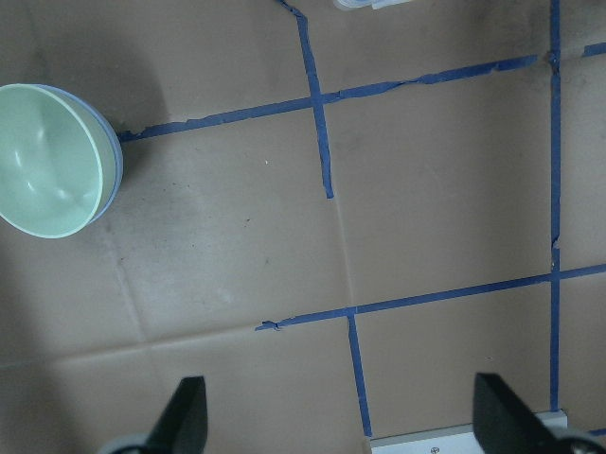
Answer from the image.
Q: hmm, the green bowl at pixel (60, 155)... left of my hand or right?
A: left
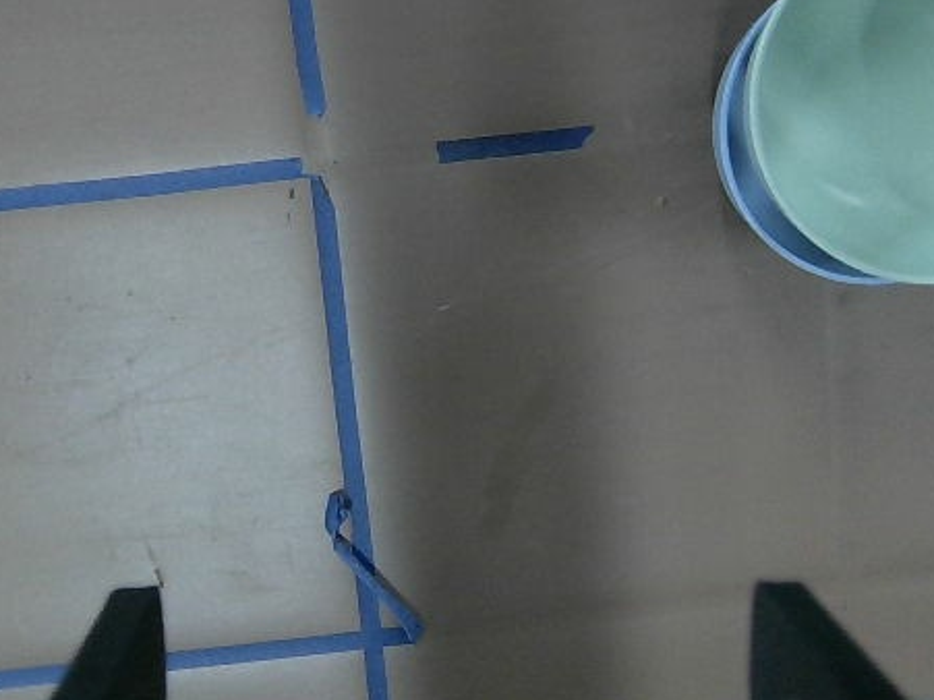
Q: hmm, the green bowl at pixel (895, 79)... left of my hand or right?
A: right
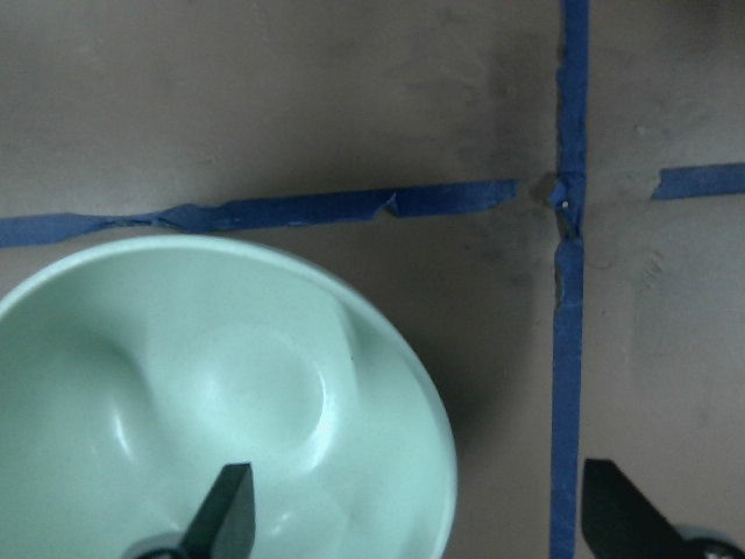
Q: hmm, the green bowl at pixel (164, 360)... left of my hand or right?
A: left
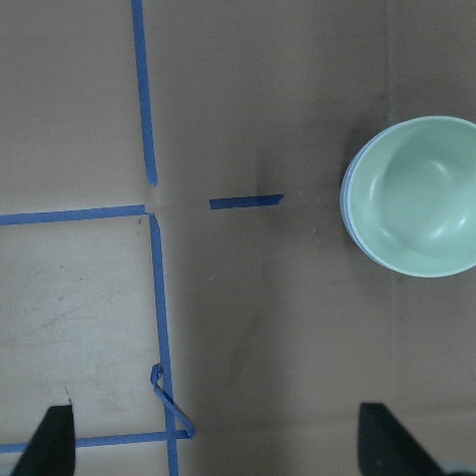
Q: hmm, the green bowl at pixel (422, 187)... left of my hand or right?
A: right
